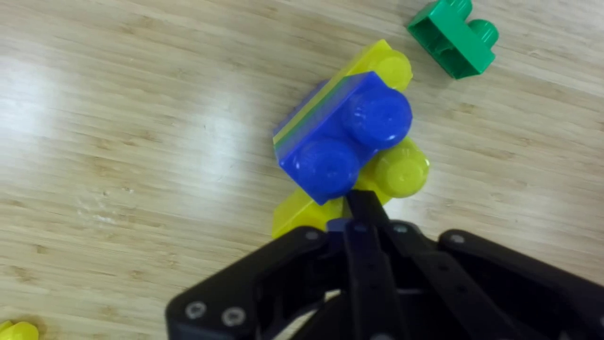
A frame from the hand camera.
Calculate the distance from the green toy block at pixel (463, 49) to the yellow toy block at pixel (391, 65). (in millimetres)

111 mm

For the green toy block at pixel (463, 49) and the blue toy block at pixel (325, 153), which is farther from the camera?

the green toy block

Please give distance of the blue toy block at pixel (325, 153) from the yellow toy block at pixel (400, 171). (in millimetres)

41 mm

